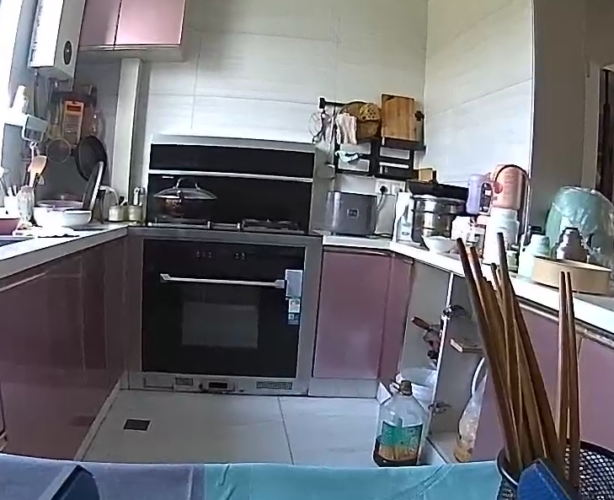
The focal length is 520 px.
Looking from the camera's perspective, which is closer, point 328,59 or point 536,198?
point 536,198

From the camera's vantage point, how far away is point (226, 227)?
94.47 inches

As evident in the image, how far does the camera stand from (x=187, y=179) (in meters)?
2.651

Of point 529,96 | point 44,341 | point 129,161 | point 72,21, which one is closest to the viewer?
point 44,341

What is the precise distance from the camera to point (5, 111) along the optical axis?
194.7cm

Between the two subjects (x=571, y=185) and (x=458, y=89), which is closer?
(x=571, y=185)

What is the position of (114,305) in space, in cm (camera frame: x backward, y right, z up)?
(-218.0, -85.2, -23.0)

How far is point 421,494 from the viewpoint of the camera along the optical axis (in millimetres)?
371

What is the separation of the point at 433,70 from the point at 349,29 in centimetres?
54.2

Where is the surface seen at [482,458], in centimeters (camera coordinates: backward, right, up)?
(-139.9, 52.8, -60.9)

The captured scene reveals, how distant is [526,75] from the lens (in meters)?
1.817

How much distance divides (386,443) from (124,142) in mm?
2042

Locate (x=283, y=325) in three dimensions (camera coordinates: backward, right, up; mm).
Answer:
(-2426, -111, -350)

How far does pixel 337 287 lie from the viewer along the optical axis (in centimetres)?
243.1

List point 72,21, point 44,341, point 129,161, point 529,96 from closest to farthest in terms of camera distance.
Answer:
point 44,341, point 529,96, point 72,21, point 129,161

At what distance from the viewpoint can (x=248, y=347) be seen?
2.420 m

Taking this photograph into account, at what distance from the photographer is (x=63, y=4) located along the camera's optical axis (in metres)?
2.089

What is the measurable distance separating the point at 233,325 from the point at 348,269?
1.957 ft

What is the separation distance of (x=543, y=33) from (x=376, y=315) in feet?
4.925

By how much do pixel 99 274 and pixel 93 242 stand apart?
0.257 m

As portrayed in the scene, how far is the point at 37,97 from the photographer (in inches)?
87.33

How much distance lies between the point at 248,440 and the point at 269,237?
0.912 metres

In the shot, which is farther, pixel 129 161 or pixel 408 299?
pixel 129 161
